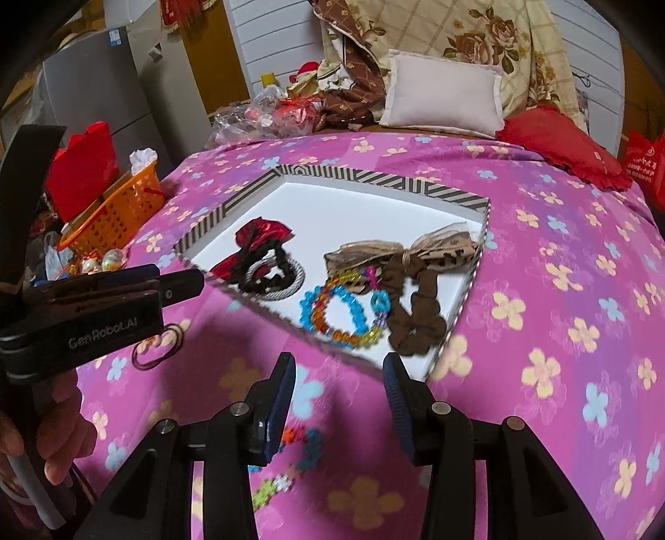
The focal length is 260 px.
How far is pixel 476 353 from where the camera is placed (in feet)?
0.567

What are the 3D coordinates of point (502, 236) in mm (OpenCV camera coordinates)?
(196, -69, 247)

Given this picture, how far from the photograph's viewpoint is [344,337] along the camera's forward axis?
195 mm

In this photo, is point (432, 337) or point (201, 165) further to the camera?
point (201, 165)

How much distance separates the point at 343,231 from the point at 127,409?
1.040 feet

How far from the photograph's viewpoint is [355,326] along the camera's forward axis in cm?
20.4

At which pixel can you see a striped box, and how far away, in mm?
(374, 177), 307 mm

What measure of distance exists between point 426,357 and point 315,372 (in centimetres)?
8.4

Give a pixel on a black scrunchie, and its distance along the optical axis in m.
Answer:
[258,272], 0.257 m

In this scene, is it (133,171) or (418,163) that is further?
(133,171)

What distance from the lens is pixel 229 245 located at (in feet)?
1.040

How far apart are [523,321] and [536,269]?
0.254ft

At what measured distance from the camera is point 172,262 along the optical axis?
33.1 centimetres

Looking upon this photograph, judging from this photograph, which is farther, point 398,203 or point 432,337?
point 398,203

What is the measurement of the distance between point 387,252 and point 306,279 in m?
0.086

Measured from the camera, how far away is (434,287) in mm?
192

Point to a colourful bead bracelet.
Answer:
(337, 312)

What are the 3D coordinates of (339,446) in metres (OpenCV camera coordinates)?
(0.003, 0.100, 0.150)

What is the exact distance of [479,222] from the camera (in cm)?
26.0

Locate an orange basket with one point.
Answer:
(121, 208)

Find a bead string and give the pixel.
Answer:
(287, 461)

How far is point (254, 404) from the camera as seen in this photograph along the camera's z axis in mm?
81

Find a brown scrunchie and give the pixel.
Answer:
[416,328]
